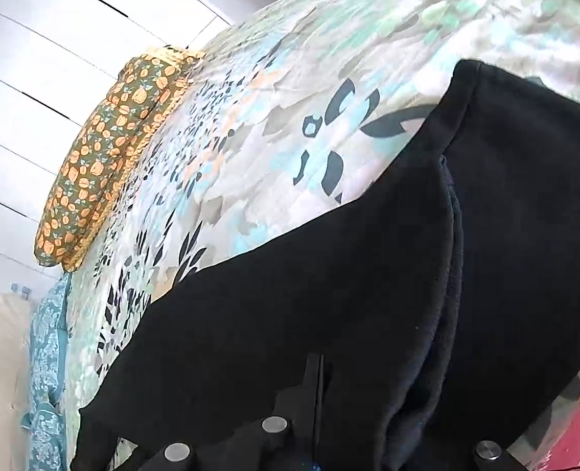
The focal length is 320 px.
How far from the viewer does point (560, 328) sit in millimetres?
77

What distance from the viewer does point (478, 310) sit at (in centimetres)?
10.1

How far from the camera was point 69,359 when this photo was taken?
76.6cm

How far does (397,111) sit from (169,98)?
94.7cm

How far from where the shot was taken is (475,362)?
94 mm

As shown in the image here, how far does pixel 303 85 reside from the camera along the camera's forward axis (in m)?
0.317

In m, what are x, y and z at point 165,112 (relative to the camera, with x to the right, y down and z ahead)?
(-0.420, -0.417, 0.934)

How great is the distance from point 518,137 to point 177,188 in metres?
0.446

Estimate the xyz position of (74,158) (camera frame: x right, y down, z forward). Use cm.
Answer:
(-76.3, -29.9, 89.2)

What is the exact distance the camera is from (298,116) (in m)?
0.287

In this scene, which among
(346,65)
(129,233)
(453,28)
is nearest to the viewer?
(453,28)

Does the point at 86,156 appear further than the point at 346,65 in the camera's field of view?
Yes

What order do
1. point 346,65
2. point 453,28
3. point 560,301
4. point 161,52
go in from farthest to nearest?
point 161,52
point 346,65
point 453,28
point 560,301

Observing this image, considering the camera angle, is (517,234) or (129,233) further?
(129,233)

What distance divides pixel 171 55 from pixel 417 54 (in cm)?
96.0

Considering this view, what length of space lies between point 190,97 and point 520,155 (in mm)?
859

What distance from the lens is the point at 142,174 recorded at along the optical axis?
761mm

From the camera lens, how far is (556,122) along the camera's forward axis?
0.357 feet

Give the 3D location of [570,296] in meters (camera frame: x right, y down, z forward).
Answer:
(0.102, 0.018, 0.079)

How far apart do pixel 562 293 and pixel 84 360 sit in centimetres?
85.2

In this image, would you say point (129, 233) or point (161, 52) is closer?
point (129, 233)

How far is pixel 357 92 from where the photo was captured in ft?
0.799

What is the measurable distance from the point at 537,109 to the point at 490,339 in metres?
0.125
